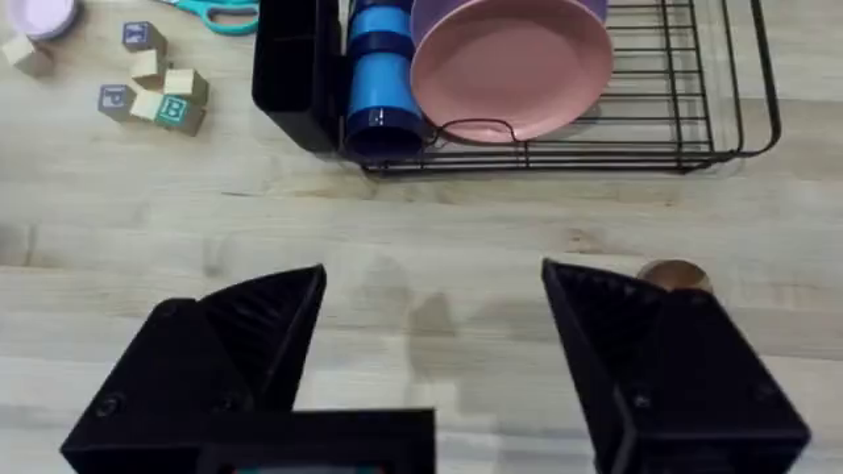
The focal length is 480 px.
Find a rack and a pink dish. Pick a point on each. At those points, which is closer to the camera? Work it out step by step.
Rack: at (663, 125), depth ~ 52.4 cm
Pink dish: at (514, 57), depth ~ 42.7 cm
Compare the depths: 42.7 < 52.4
Closer to the camera: pink dish
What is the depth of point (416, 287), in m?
0.491
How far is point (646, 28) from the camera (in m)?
0.552
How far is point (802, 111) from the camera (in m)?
0.522
